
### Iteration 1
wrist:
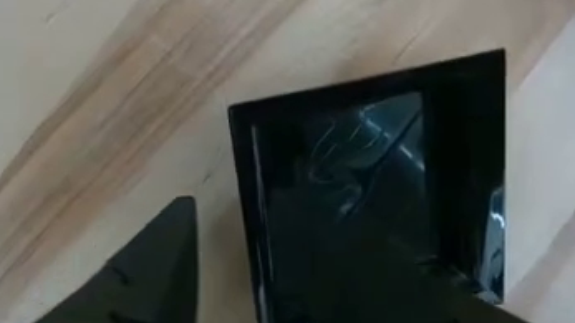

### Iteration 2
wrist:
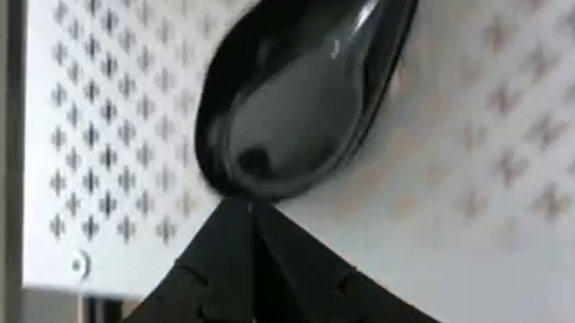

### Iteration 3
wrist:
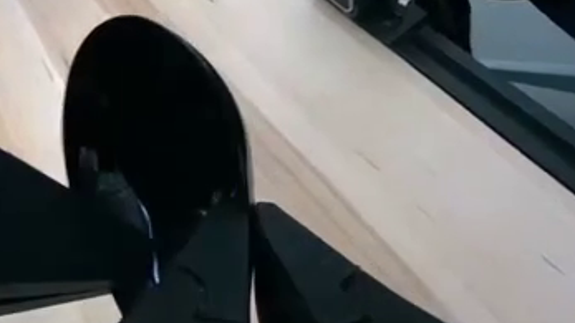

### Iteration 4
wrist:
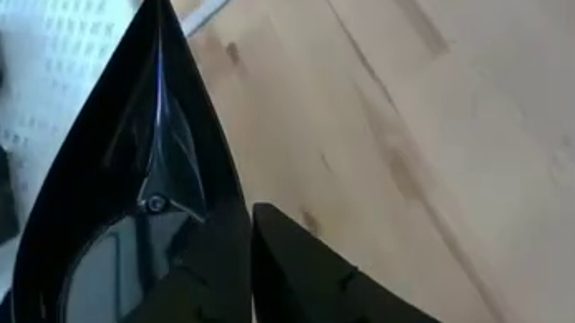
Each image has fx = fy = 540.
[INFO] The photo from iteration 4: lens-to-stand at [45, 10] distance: 28.5 centimetres
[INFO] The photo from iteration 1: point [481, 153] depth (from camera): 12.4 centimetres
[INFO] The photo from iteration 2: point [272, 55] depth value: 12.2 centimetres
